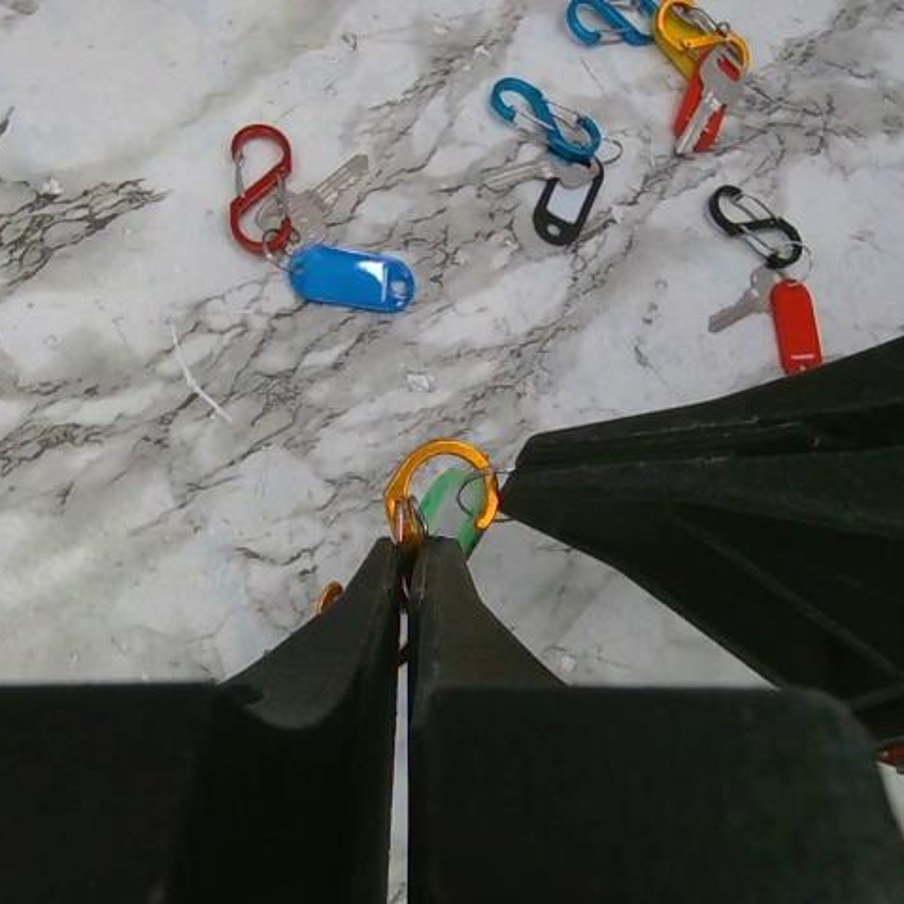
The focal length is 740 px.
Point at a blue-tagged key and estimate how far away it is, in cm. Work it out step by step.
Pixel: (327, 274)
Endpoints: (286, 268), (413, 289)
Size in the image = sqrt((413 - 286)**2 + (289 - 268)**2) = 129 px
Real size ~ 4.9 cm
Distance = focal length * real size / size in the image = 740 * 4.9 / 129 = 28.1 cm
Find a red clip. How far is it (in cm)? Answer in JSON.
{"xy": [248, 197], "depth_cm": 27.2}
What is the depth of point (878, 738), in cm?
13.8
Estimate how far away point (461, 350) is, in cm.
29.4
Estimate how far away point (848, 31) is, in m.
0.38
